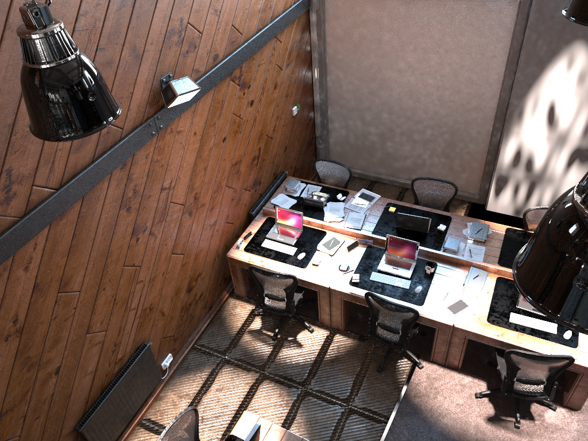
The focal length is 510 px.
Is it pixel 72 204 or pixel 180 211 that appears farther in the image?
pixel 180 211

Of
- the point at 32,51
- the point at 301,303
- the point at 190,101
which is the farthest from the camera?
the point at 301,303

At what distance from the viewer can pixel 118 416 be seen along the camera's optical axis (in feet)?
16.5

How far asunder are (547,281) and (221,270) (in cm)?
522

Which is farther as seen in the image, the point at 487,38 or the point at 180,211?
the point at 487,38

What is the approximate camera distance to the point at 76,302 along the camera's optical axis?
168 inches

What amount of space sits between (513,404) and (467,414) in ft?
1.64

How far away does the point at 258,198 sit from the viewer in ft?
22.6

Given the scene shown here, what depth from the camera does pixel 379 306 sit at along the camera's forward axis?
5552mm

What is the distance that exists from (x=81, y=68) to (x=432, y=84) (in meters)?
5.50

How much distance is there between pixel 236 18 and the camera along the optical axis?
5411 mm

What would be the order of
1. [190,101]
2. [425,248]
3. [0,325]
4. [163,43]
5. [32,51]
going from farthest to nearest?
[425,248] > [190,101] > [163,43] > [0,325] > [32,51]

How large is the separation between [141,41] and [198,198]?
185 cm

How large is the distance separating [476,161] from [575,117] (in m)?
1.53

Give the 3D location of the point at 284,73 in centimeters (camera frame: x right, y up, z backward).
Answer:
(-13, 194, -672)

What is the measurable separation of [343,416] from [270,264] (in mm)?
1860

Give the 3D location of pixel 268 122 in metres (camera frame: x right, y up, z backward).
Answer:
(-0.33, 1.28, -6.63)

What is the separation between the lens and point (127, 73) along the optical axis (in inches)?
164

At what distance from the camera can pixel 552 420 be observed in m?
5.15

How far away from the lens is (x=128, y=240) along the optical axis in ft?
15.4

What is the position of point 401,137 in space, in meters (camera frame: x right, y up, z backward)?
(1.61, 1.25, -7.66)

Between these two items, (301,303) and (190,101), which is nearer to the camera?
(190,101)

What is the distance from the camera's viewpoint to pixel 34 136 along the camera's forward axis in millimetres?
3515
